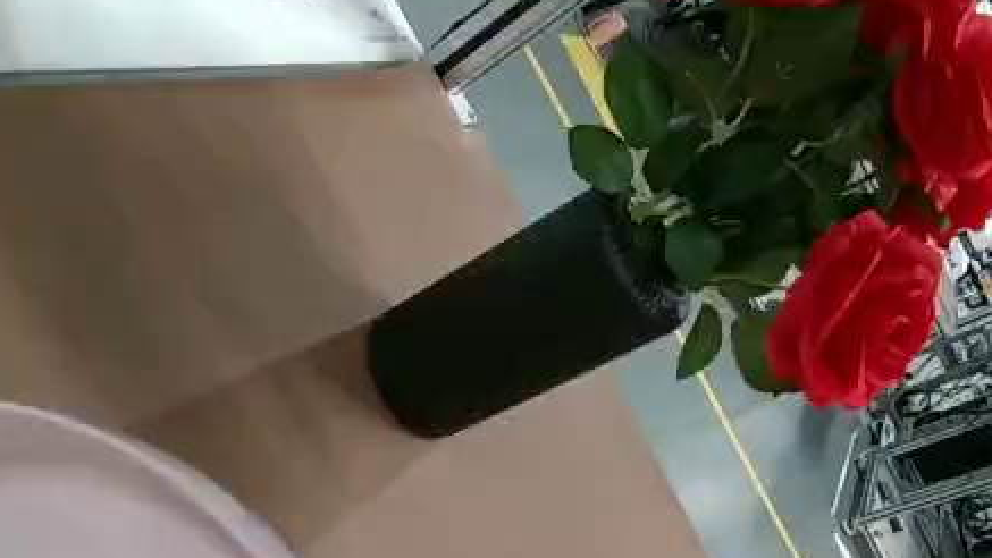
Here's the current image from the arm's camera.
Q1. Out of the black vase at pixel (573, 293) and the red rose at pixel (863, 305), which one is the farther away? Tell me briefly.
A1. It would be the black vase.

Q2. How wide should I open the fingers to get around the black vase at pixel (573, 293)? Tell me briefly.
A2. Roughly 9.0 centimetres.

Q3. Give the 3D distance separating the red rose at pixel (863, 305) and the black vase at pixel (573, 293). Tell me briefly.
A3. The distance is about 15.6 centimetres.

